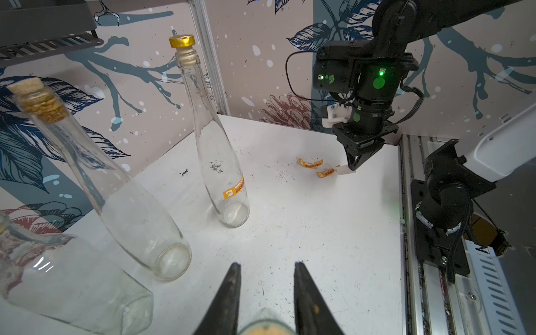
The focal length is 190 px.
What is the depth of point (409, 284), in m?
0.32
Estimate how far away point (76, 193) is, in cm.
49.4
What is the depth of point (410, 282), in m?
0.32
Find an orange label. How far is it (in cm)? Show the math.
Pixel: (233, 189)
Opposite edges: (224, 198), (244, 182)
Span in the image = sqrt((244 - 224)^2 + (198 - 182)^2) = 26 px
Real span ≈ 4.6 cm
Distance from the camera = focal length * real span / span in the image = 190 * 4.6 / 26 = 33.6 cm
